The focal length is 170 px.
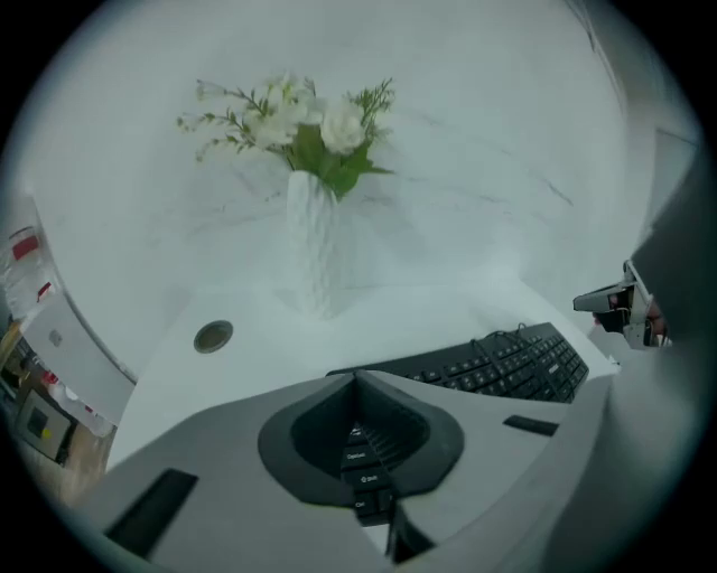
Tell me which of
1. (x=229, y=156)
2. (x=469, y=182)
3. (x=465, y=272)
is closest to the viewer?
(x=229, y=156)

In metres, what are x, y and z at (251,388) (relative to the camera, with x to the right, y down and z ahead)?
(-0.133, 0.126, 0.169)

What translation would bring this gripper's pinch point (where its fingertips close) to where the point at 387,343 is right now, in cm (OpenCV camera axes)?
(3.3, 2.9, 13.0)

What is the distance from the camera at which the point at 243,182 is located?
21.0cm

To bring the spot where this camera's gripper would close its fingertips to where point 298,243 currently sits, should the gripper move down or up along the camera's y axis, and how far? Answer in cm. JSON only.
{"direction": "up", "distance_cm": 11.2}

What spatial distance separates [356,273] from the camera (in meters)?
0.333

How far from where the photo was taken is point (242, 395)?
15.9cm

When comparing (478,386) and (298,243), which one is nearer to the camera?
(478,386)

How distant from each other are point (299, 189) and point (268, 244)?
0.140m

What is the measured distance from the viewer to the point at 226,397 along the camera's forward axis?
0.153 meters

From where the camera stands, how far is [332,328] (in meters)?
0.260

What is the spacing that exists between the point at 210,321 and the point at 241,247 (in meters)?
0.144

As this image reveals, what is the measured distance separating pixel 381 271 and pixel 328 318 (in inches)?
5.66

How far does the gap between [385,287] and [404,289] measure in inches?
1.63

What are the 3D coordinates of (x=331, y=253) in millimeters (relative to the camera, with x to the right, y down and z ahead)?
(-39, -47, 229)

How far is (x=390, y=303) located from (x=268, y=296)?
0.768ft

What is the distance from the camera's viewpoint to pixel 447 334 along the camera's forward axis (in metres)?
0.252

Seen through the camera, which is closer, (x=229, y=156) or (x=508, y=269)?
(x=229, y=156)

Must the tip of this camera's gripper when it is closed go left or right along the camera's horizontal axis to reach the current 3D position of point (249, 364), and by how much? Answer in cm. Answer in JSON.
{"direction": "left", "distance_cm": 15.9}

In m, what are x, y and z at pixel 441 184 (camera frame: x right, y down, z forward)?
(0.152, -0.191, 0.265)

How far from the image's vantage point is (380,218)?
28.3 cm

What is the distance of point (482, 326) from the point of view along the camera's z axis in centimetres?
26.4

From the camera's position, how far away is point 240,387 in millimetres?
167

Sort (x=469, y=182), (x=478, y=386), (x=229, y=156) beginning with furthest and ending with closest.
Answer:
1. (x=469, y=182)
2. (x=229, y=156)
3. (x=478, y=386)

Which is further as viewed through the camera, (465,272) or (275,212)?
(465,272)

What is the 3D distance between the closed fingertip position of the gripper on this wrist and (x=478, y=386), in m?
0.151
